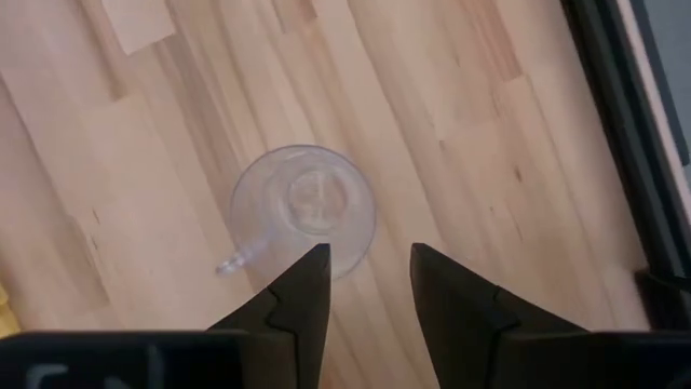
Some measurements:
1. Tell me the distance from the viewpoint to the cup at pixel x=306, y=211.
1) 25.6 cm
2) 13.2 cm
1
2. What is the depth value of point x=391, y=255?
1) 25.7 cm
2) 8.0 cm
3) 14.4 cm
1
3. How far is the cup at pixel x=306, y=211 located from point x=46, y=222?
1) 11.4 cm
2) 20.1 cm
2
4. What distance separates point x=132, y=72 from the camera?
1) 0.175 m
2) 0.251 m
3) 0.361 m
2
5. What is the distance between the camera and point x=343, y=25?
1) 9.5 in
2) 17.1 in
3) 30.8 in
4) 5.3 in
1
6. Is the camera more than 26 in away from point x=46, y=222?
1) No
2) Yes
1
